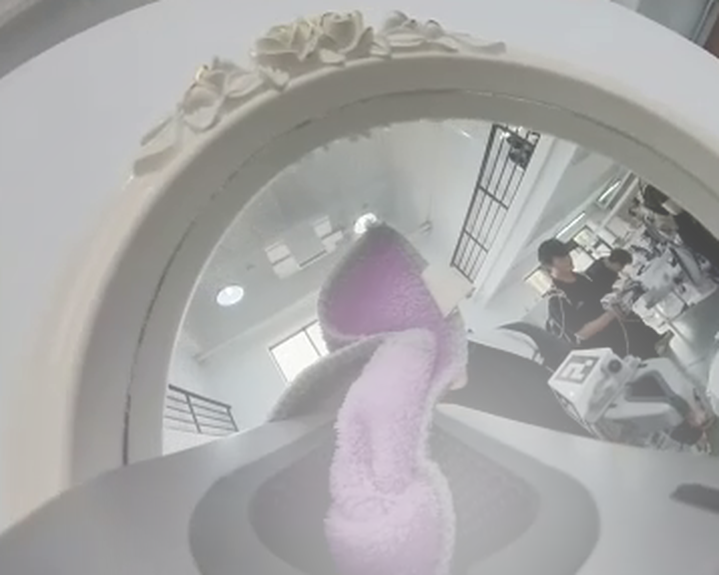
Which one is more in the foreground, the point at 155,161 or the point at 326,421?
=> The point at 326,421, I think.
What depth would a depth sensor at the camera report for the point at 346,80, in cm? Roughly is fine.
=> Around 20 cm.
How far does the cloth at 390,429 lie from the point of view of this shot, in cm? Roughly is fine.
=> Roughly 8 cm from the viewpoint.
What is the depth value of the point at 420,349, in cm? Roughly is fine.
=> I'd estimate 10 cm.
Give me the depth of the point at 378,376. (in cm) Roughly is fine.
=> Depth: 9 cm.
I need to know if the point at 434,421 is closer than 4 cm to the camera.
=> no
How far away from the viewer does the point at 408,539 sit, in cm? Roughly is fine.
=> 7 cm or so.
